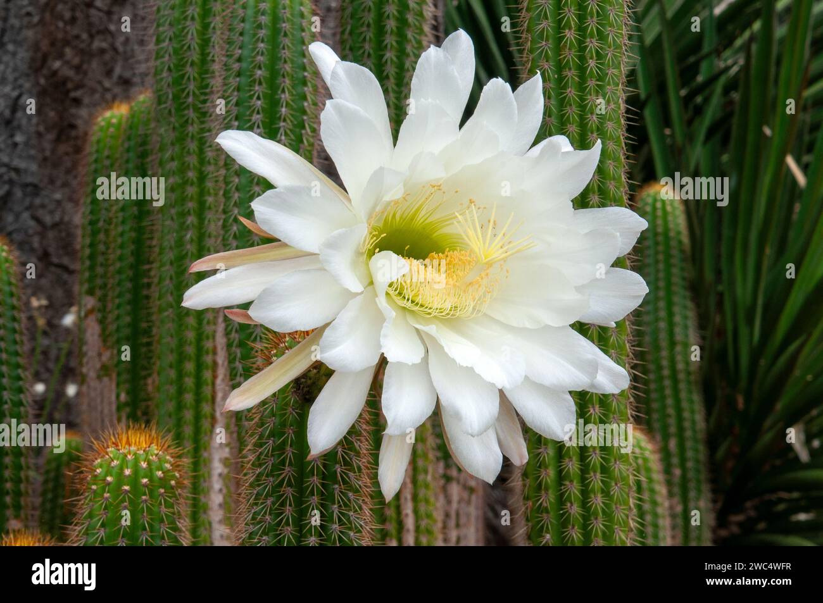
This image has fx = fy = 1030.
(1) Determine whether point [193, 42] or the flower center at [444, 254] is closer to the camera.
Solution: The flower center at [444, 254]
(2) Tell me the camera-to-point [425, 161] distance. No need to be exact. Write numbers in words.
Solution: Three hundred thirty-four millimetres
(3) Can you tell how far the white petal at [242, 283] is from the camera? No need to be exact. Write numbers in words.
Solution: Three hundred twenty-six millimetres
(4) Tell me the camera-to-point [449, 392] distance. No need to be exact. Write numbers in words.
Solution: Three hundred twenty millimetres
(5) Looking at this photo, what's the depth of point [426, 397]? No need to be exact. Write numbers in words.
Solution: Three hundred twenty-four millimetres
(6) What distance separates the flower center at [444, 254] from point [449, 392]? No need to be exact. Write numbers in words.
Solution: Sixty-four millimetres
